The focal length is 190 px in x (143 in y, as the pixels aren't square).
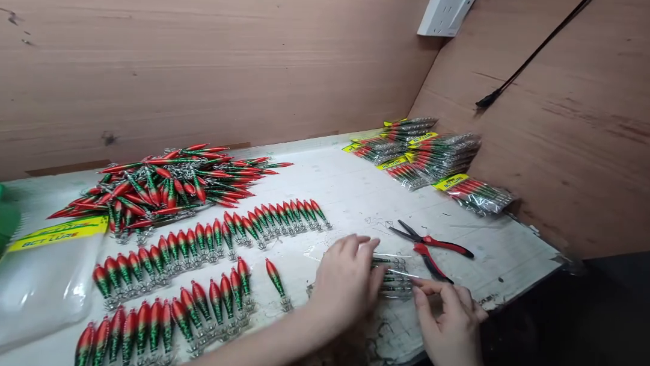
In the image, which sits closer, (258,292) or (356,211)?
(258,292)

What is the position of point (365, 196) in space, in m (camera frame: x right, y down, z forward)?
(0.100, 0.043, 0.457)

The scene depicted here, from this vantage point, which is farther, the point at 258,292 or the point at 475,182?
the point at 475,182

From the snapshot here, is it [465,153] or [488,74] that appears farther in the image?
[465,153]

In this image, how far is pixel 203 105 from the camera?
38.6 centimetres

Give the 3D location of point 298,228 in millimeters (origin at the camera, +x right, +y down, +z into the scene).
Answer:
(-51, 122, 383)

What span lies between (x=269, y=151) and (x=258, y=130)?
0.10 meters

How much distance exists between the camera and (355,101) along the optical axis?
0.47 m

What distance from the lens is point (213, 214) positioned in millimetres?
415

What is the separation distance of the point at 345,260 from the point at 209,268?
0.25m

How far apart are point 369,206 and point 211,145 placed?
41.5 cm

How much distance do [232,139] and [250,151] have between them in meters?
0.07

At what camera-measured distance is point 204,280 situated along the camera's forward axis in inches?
12.53

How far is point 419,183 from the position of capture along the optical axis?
1.590 feet

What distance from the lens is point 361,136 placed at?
60.8 cm

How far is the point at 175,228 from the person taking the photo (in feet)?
1.30

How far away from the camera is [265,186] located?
1.575 ft

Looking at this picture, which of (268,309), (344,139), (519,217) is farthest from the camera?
(344,139)

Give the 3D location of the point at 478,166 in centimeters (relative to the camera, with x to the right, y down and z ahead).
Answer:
(38.5, -5.5, 44.6)

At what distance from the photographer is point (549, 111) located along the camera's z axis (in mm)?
301

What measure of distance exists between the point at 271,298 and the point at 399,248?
249 mm

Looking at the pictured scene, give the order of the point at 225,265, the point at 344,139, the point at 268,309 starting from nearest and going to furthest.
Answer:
the point at 268,309 → the point at 225,265 → the point at 344,139

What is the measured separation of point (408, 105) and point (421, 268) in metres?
0.57
